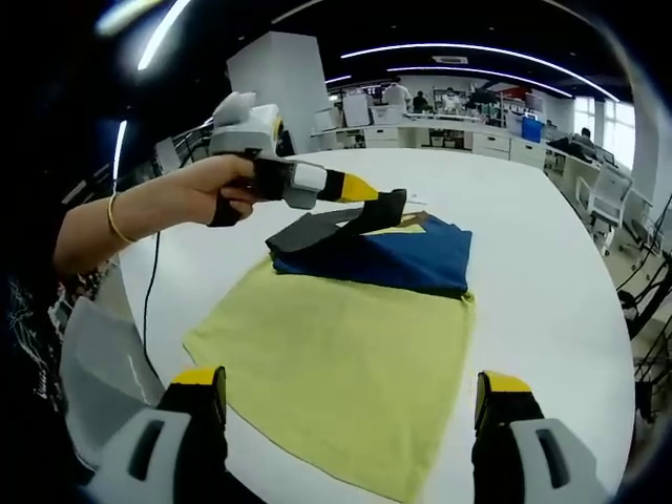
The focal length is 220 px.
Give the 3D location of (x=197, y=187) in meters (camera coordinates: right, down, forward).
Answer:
(-0.133, -0.073, 0.154)

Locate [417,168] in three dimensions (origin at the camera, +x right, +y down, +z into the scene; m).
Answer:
(0.236, -0.341, 0.667)

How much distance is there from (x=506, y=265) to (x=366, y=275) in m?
0.222

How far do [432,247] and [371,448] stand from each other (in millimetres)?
287

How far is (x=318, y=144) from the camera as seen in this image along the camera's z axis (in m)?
2.666

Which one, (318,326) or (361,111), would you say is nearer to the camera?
(318,326)

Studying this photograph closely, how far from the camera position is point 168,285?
15.83 inches

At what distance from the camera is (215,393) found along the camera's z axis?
0.071 m

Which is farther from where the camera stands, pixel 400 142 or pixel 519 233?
pixel 400 142

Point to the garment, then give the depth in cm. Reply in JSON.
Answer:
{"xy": [404, 257], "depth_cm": 32.0}

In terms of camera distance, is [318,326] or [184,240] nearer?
[318,326]

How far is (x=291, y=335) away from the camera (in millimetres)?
257

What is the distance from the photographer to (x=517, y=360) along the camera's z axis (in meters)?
0.173

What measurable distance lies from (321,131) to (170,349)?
9.041 feet

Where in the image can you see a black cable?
[145,306]

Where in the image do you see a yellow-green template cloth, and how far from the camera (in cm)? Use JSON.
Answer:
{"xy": [337, 357], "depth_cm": 22.6}

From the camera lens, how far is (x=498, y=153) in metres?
1.545

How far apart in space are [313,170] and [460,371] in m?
0.238

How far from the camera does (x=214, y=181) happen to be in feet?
0.522

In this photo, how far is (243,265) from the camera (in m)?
0.395
